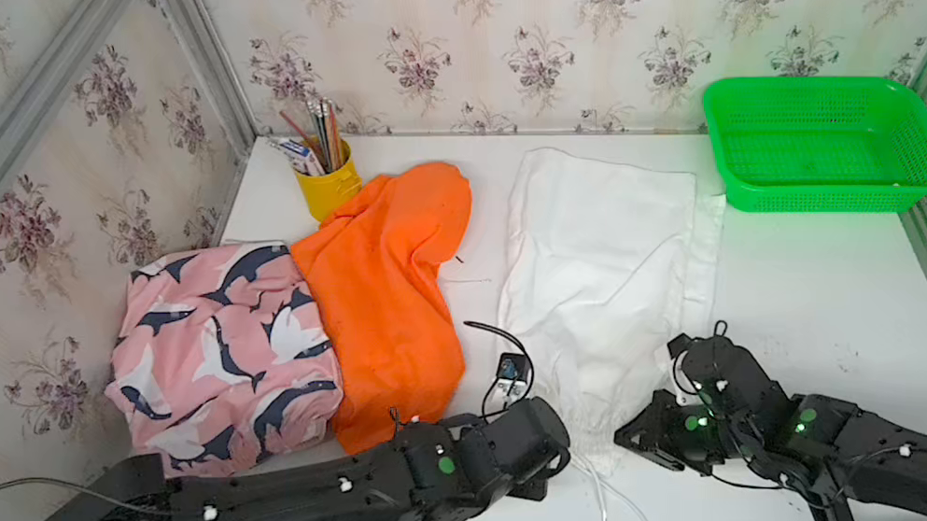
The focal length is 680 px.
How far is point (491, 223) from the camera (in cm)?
110.0
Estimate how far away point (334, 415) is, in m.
0.874
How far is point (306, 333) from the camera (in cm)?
90.5
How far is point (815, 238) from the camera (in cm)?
108.4
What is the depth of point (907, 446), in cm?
54.3
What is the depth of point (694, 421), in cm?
71.3
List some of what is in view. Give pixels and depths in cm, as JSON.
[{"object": "yellow pencil cup", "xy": [326, 193], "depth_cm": 105.4}]
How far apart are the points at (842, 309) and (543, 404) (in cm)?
55.9
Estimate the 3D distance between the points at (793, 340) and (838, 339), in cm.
6.3
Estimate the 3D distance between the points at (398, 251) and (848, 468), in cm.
65.9
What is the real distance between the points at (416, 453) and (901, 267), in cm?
82.1
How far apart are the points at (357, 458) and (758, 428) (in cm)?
36.1
